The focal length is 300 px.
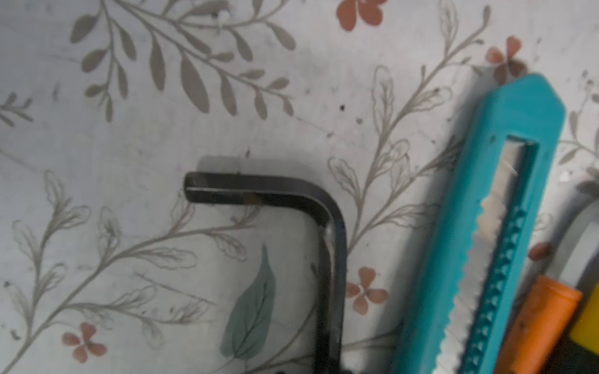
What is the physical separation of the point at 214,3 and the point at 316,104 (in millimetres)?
36

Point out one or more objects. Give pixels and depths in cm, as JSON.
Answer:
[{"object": "teal utility knife", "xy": [486, 274], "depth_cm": 8.8}, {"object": "black hex key", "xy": [328, 250], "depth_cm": 8.9}]

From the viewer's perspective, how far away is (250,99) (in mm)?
88

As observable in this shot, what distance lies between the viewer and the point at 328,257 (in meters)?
0.089

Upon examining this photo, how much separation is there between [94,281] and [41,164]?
1.33 inches

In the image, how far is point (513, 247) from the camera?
8.3cm

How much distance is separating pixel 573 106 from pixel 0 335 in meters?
0.185

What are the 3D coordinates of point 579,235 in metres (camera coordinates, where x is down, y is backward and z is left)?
(0.014, -0.087, -0.085)

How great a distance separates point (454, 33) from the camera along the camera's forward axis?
8.8 cm

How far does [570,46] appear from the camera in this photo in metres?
0.089

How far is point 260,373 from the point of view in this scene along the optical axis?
0.307 feet

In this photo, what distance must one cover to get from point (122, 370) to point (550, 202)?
0.473 ft

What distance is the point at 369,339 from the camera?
9.4 cm

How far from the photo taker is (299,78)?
0.289 ft

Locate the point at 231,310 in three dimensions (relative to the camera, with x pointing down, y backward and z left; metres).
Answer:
(0.036, -0.092, 0.021)
